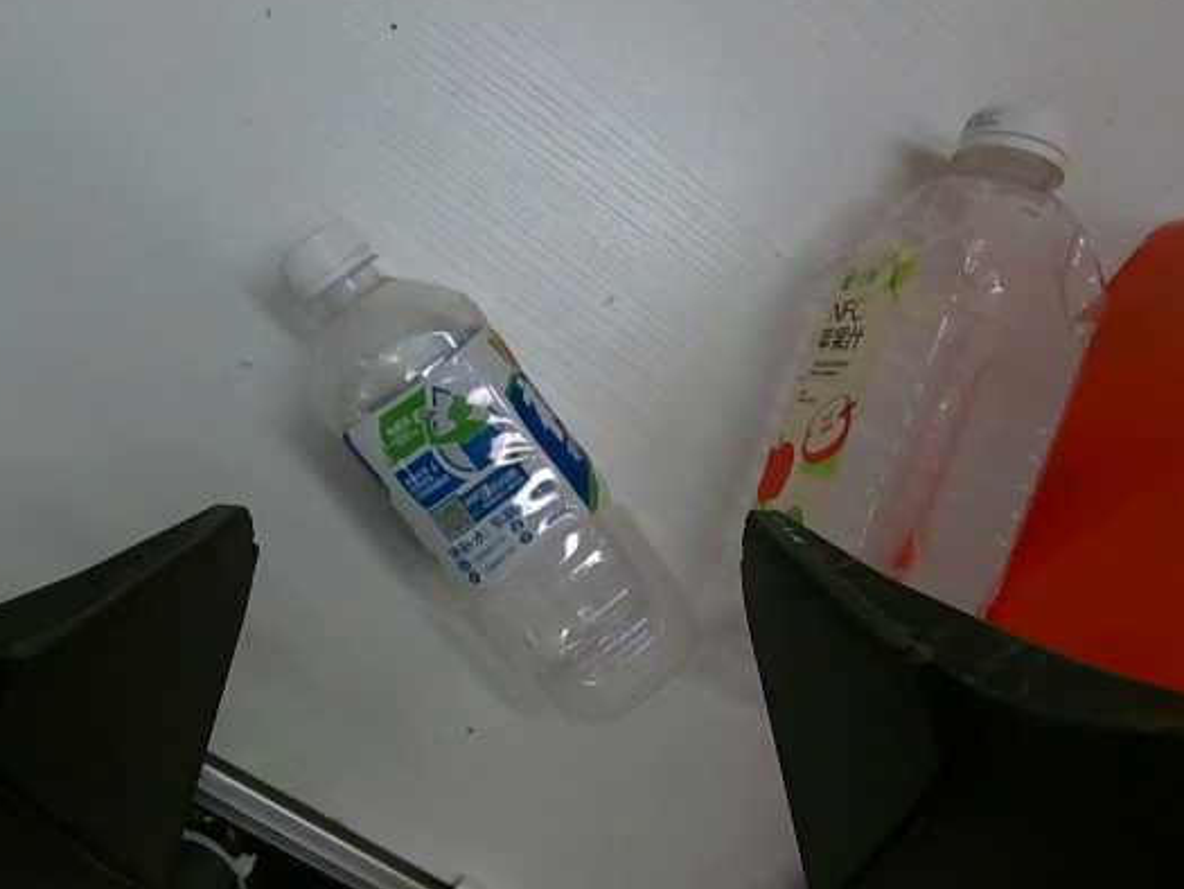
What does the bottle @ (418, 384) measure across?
approximately 5.9 centimetres
